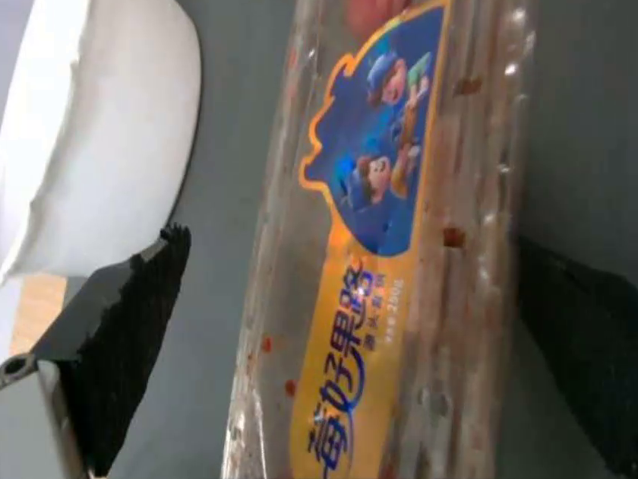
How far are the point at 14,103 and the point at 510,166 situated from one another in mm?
425

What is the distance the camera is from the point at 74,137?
0.208 meters

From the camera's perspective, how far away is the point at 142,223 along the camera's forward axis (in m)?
0.273

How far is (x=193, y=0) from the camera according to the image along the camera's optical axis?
334mm

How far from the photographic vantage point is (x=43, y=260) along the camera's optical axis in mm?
243

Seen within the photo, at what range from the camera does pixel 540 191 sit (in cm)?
13.6

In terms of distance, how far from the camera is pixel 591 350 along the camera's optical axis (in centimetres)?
8.5

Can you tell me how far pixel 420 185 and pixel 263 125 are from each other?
5.61 inches

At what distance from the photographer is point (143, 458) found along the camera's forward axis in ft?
0.936

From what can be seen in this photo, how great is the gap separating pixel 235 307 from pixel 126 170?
0.100m

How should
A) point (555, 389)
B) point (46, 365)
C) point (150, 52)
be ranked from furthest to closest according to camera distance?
1. point (150, 52)
2. point (555, 389)
3. point (46, 365)

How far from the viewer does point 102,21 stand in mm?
216

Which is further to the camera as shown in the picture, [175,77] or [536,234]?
[175,77]

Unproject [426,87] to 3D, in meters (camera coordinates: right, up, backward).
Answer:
(0.039, 0.041, -0.134)

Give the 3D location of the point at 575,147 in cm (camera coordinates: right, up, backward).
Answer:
(9.0, 2.4, -13.1)

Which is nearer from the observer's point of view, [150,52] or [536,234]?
[536,234]

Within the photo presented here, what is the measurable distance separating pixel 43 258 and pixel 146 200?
7.0cm

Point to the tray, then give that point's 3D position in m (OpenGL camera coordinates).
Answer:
(396,233), at (0.027, 0.002, -0.130)
